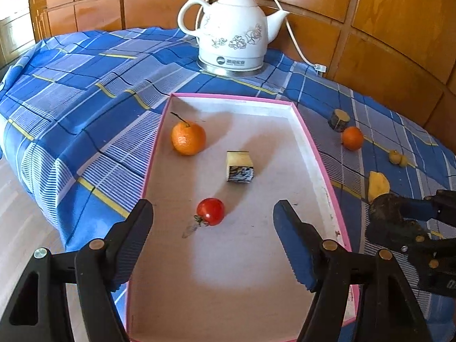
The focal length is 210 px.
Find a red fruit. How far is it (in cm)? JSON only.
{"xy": [211, 210], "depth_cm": 17.5}
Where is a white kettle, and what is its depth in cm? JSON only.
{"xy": [233, 34], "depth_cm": 35.2}
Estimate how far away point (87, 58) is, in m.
0.48
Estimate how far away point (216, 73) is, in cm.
41.6
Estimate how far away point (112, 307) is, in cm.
4.3
